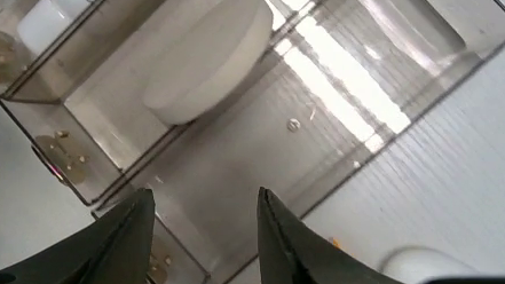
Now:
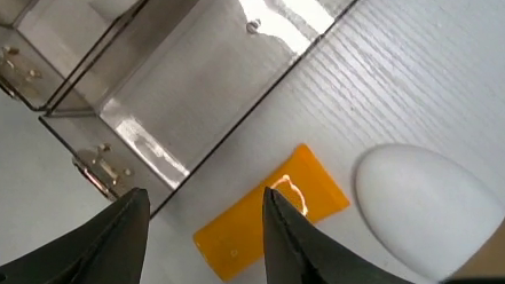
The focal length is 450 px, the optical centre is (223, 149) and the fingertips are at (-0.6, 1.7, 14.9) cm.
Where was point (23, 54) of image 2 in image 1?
[73, 137]
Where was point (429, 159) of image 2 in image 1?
[452, 266]
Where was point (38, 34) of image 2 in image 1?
[84, 111]
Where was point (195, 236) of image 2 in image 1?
out of view
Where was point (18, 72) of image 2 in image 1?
[68, 157]
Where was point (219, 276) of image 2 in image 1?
out of view
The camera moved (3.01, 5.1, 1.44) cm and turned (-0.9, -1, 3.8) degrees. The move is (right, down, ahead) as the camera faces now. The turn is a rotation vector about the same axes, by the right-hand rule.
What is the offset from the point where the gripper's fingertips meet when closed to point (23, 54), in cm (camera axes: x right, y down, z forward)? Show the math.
In image 1: (73, 137)
Lens distortion: small
With the camera's turn undone = (73, 137) rotated by (0.9, 1, -3.8) degrees = (81, 140)
Shift in y = 140 − 54 = 86 px
Pixels from centre = 140 − 149 = -9 px
Depth = (focal length × move down − pixels from centre × move ahead) / shift = (450 × 5.1 − (-9) × 1.44) / 86 = (2295 − (-12.96)) / 86 = 2307.96 / 86 = 26.8 cm
Right of the camera ≈ -12.1 cm
Down from the camera ≈ -5.8 cm
Offset = (right, down, depth) − fingertips = (-12.1, -5.8, 26.8) − (-0.6, 1.7, 14.9) = (-11.5, -7.5, 11.9) cm
Would closing now pinch that exact spot? no
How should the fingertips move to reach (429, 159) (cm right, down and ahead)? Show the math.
In image 1: (452, 266)
Lens distortion: small
With the camera's turn undone = (452, 266) rotated by (0.9, 1, -3.8) degrees = (468, 244)
Shift in y = 244 − 159 = 85 px
Pixels from centre = 244 − 149 = 95 px
Depth = (focal length × move down − pixels from centre × move ahead) / shift = (450 × 5.1 − 95 × 1.44) / 85 = (2295 − 136.8) / 85 = 2158.2 / 85 = 25.4 cm
Right of the camera = (x − centre x) × depth / focal length = (429 − 223) × 25.4 / 450 = 11.6 cm
Down from the camera = (y − centre y) × depth / focal length = (159 − 149) × 25.4 / 450 = 0.6 cm
Offset = (right, down, depth) − fingertips = (11.6, 0.6, 25.4) − (-0.6, 1.7, 14.9) = (12.2, -1.1, 10.5) cm
Would closing now pinch that exact spot? no
